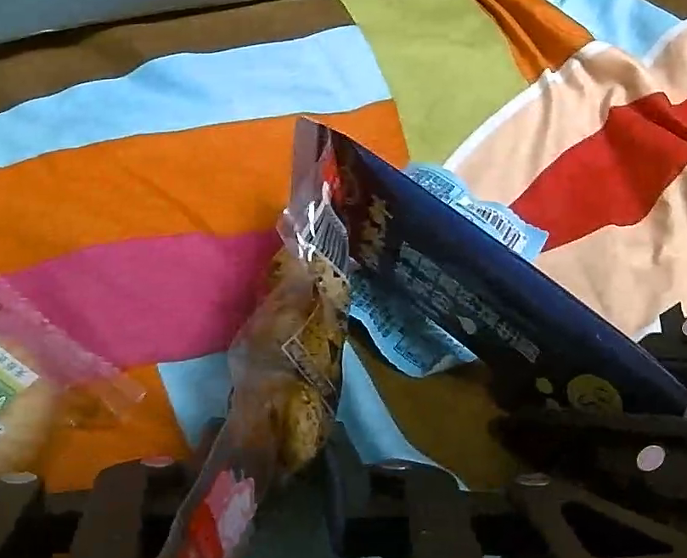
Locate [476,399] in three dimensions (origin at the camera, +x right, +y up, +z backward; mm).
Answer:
(40, -36, -184)

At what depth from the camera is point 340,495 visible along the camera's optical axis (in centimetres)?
11.0

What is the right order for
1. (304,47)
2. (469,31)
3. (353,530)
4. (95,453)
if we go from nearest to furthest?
1. (353,530)
2. (95,453)
3. (304,47)
4. (469,31)

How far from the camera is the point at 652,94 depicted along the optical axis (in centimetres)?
29.0

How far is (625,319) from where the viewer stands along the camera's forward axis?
0.216m

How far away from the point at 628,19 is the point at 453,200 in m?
0.216

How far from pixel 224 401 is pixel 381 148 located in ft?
0.414

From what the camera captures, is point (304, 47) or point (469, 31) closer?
point (304, 47)

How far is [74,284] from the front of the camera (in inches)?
6.83

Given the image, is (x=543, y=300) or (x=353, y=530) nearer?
(x=353, y=530)

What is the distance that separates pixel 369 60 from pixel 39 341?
6.94 inches

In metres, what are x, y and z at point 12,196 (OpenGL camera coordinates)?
(-0.104, 0.027, -0.181)

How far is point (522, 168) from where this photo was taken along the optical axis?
0.268m

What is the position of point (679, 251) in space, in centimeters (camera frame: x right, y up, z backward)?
(14.5, 1.2, -24.6)

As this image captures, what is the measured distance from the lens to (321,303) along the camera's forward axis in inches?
6.03

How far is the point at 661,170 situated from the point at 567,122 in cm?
5.1

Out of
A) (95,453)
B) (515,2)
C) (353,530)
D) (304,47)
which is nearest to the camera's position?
(353,530)

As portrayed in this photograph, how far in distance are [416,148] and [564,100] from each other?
92 millimetres

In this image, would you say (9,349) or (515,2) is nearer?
(9,349)

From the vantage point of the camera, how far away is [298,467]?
130 millimetres

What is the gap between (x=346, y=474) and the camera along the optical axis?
117 millimetres

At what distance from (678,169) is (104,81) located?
0.828 feet

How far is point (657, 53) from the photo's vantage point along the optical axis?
0.325 meters
